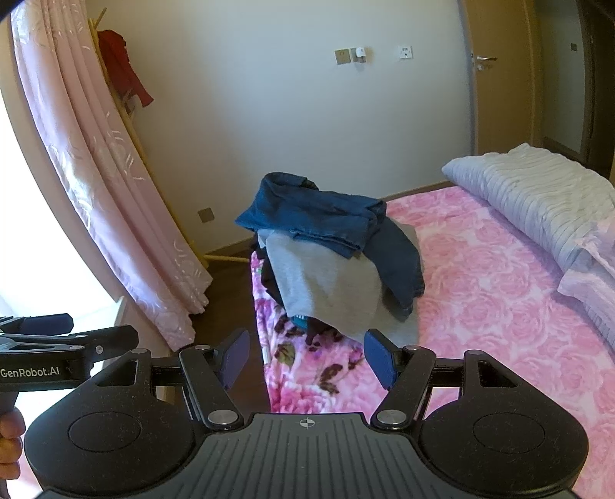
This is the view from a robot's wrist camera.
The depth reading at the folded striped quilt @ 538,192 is 72.9 cm.
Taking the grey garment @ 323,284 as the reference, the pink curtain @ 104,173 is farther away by 35.8 cm.
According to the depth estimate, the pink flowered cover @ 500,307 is 62.2 cm from the camera.
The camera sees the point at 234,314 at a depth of 159.9 cm.
